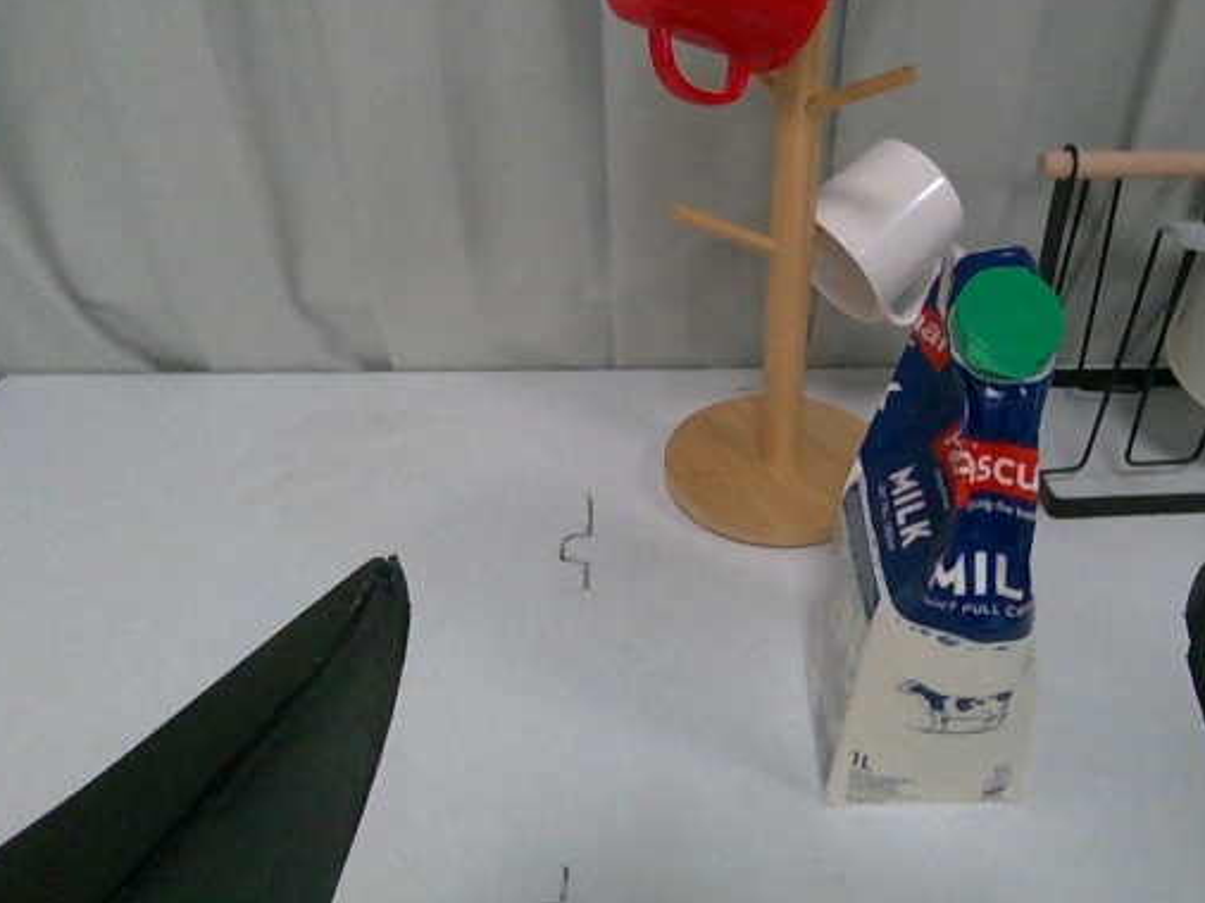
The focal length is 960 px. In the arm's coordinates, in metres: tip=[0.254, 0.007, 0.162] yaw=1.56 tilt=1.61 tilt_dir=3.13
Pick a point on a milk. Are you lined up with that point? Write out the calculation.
Milk: pixel (946, 546)
Spot straight below the gripper: below the image
Gap right in the image ≈ 0.068 m
Gap up in the image ≈ 0.138 m
Image right, in the arm's axes = (cos(yaw), sin(yaw)) = (cos(1.56), sin(1.56)) = (0.011, 1.000)
Image up, in the arm's axes = (-sin(yaw), cos(yaw)) = (-1.000, 0.011)
Move = gap right × image right + gap up × image up = 0.068 × (0.011, 1.000) + 0.138 × (-1.000, 0.011) = (-0.137, 0.070) m
Goal = tip + move = (0.254, 0.007) + (-0.137, 0.070) = (0.117, 0.077) m
Length of the move = √((-0.137)² + 0.070²) = 0.154 m
Lined up (within 0.02 m)? 0.154 ≥ 0.02, so no
